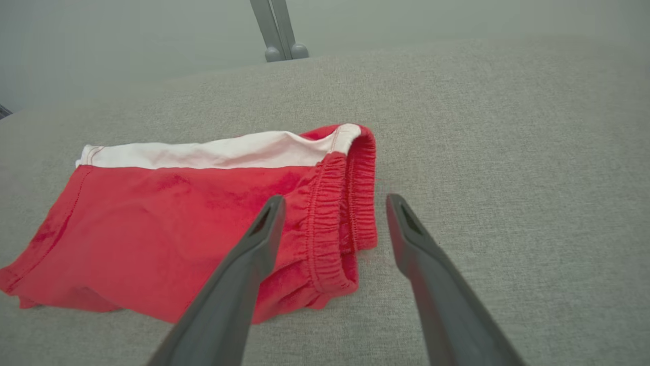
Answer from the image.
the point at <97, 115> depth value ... 33.3cm
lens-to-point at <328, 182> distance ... 14.0cm
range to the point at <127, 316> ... 18.4cm
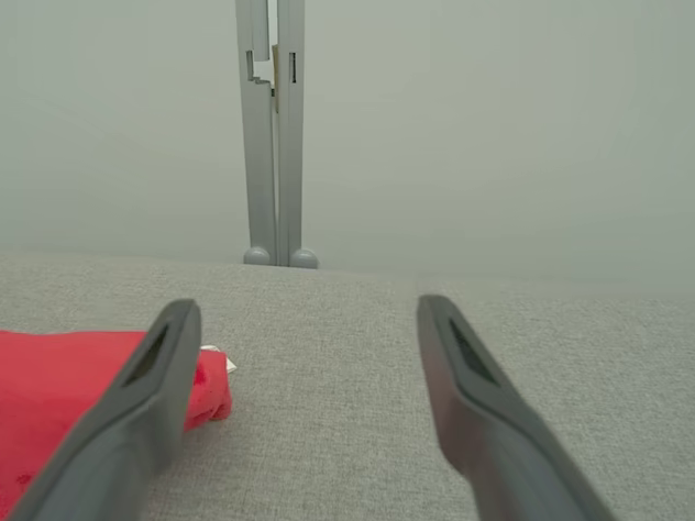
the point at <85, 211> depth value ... 75.1cm
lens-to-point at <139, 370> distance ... 8.7cm
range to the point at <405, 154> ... 69.3cm
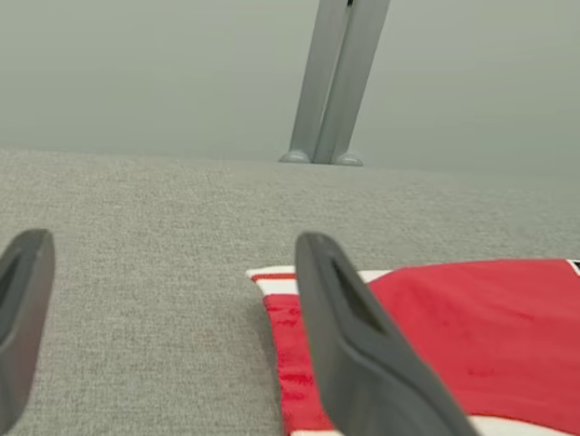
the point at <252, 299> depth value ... 28.1cm
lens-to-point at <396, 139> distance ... 78.6cm
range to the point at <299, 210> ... 36.9cm
